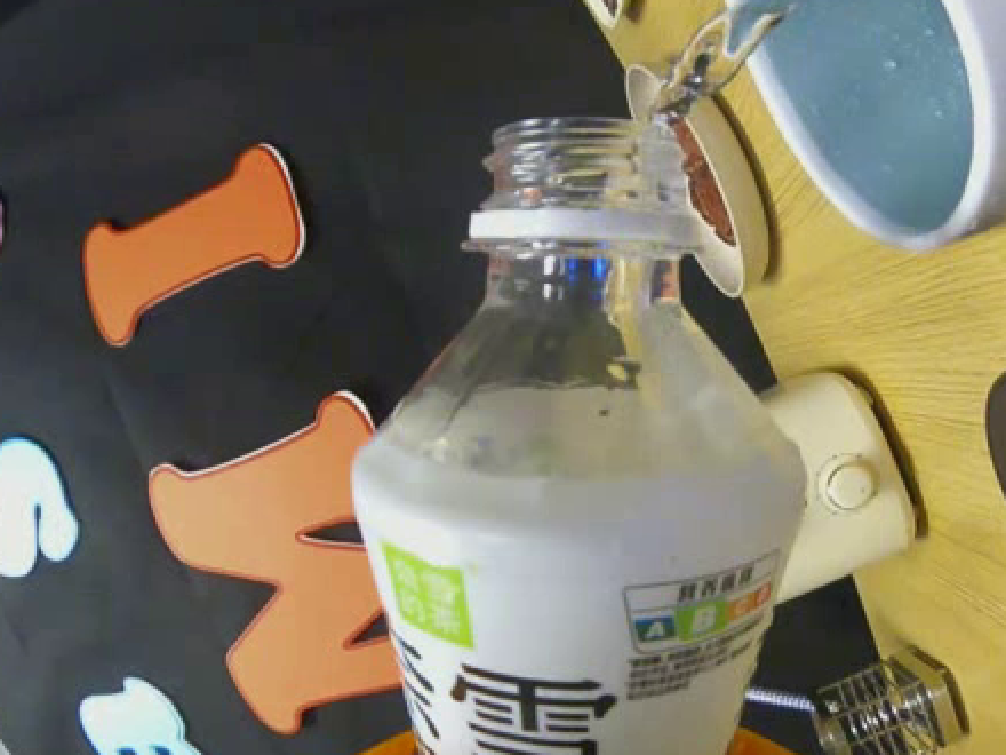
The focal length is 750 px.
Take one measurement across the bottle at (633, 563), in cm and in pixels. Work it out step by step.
Actual size ≈ 5.0 cm
Edge pixels: (387, 613), (795, 531)
Size in the image = √((795 − 387)² + (613 − 531)²) = 416 px
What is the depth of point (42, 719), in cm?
78.7
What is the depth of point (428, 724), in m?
0.096
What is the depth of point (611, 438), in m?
0.081
